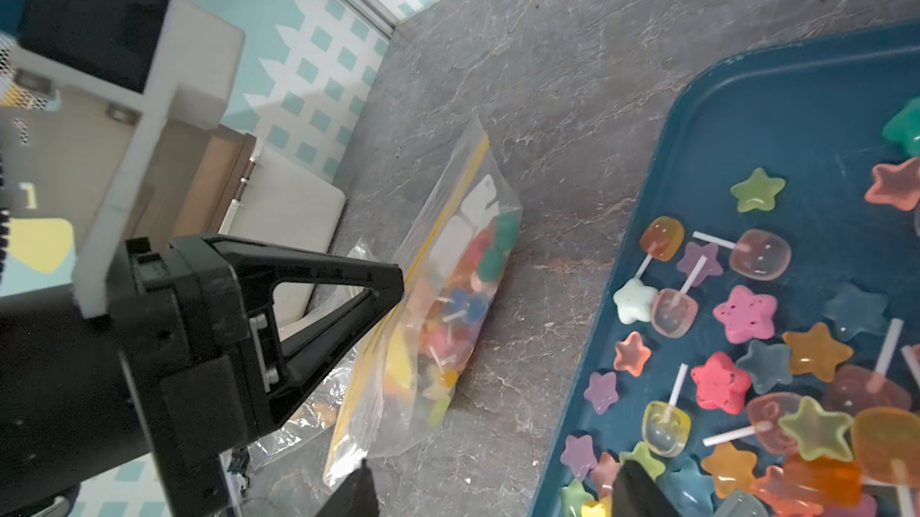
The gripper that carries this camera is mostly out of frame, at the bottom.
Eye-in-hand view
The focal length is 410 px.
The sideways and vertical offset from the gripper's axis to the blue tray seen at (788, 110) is 6.1 in to the right and 2.4 in up.
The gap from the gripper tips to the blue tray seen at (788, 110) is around 9.2 in.
